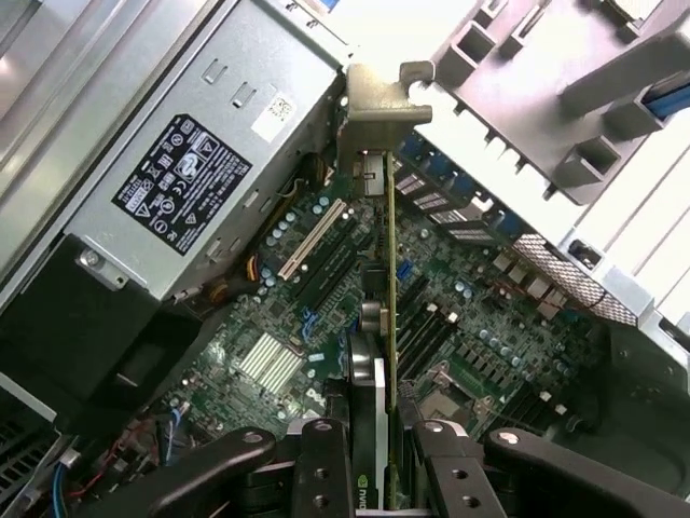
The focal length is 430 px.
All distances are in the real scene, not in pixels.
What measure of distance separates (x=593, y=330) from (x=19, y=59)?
0.58 meters

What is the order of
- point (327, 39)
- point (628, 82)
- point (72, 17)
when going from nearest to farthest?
point (327, 39)
point (628, 82)
point (72, 17)

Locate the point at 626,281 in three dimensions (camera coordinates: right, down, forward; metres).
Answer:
(0.166, 0.010, 0.246)

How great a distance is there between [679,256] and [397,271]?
0.965 ft

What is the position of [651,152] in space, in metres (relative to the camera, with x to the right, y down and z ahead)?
(0.307, -0.111, 0.418)

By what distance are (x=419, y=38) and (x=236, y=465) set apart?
41.4 centimetres

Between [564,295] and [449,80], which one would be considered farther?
[449,80]

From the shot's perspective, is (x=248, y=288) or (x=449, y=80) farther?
(x=449, y=80)

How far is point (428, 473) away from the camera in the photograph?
0.280 ft

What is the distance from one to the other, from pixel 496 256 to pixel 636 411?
6.54 inches

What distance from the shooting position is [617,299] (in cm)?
24.7

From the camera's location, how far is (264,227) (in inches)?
14.84

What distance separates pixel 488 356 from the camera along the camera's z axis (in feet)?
1.31

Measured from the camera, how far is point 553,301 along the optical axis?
0.37m

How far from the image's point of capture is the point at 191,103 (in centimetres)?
23.3

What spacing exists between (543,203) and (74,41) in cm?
43.5

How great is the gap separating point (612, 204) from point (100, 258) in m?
0.45

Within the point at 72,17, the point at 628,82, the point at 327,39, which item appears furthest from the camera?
the point at 72,17

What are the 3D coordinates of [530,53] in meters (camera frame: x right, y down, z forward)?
(0.178, -0.201, 0.400)

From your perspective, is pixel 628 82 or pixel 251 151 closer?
pixel 251 151

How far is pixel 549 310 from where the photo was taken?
36.9 centimetres

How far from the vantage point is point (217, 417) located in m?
0.39

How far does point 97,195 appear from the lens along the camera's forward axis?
0.23m
